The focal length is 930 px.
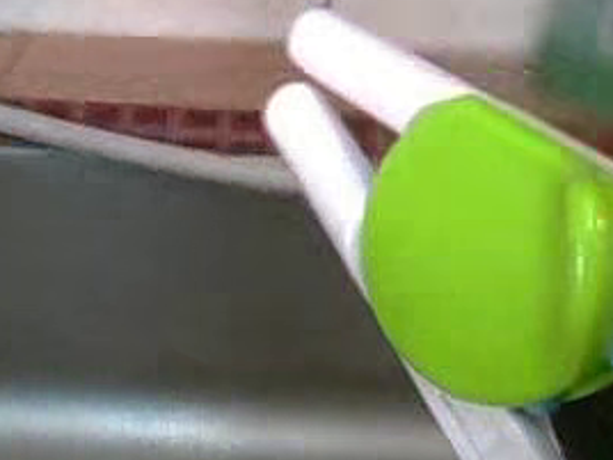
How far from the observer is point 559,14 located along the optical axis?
14.98 inches

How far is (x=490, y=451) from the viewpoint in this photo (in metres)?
0.100

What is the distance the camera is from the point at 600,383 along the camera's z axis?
8.5 cm

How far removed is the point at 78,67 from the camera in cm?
37.7

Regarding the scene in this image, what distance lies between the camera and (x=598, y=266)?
0.262ft

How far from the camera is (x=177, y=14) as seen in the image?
0.397 meters

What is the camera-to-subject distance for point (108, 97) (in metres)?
0.363

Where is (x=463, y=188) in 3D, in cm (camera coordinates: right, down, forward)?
(1.4, -0.4, 8.9)

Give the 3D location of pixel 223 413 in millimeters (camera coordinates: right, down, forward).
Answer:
(-37, 78, 402)

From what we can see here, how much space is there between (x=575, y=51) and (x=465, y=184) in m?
0.300

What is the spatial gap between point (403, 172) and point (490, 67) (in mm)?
325

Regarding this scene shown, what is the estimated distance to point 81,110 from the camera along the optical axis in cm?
35.0

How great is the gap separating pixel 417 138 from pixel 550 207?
21mm

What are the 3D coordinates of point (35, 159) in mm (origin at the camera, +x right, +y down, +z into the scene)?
(-100, -26, 331)

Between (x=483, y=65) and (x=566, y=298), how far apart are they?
1.120 feet

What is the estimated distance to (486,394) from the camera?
9.3cm
